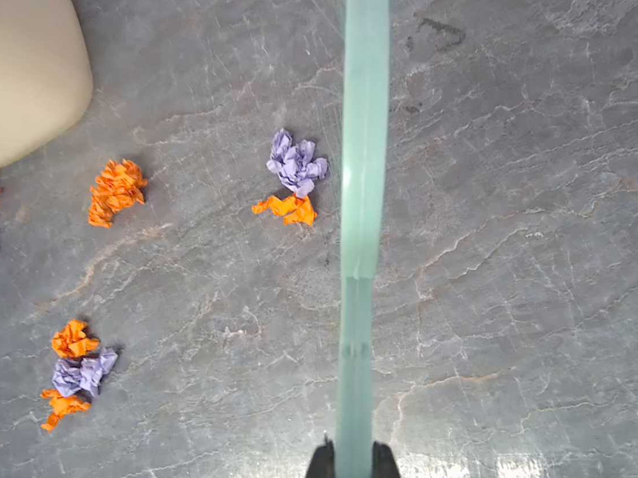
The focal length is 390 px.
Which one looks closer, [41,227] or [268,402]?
[268,402]

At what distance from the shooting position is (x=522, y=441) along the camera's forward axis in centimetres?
27.0

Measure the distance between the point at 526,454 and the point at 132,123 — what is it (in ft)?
1.488

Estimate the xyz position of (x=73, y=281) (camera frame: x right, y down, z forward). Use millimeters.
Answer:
(-247, 41, 412)

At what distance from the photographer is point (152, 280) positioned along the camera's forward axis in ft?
1.260

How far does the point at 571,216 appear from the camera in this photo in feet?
0.919

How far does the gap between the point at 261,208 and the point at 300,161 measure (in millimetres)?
52

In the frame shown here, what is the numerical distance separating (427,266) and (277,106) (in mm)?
195

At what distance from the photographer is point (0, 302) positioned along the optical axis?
1.437 feet

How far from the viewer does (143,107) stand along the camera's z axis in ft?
1.363

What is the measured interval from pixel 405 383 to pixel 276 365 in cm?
11.1

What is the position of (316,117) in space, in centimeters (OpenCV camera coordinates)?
(0.0, -10.3, 35.5)

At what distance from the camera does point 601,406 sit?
25.8cm

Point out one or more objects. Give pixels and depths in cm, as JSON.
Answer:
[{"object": "green brush", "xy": [364, 155], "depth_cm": 8.8}, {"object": "dark veined table", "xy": [565, 274], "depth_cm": 27.6}]

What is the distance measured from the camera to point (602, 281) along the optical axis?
268 mm

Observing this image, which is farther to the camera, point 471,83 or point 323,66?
point 323,66

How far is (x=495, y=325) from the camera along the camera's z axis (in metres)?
0.286

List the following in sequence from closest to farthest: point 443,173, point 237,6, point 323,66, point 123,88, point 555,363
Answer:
point 555,363 < point 443,173 < point 323,66 < point 237,6 < point 123,88
